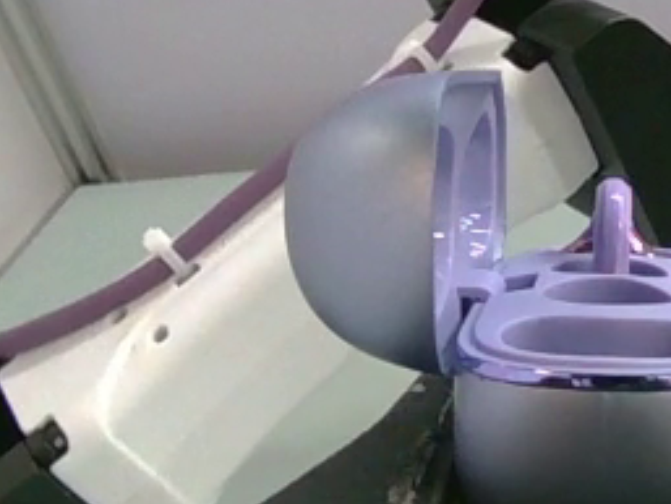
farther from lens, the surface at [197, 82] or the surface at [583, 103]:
surface at [197, 82]
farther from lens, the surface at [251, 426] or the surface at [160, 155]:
surface at [160, 155]
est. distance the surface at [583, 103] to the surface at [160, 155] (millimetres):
807
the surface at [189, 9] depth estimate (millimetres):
1000
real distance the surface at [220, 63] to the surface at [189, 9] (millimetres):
53
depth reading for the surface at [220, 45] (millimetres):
1014
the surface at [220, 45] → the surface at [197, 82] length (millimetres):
46
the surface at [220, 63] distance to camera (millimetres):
1024
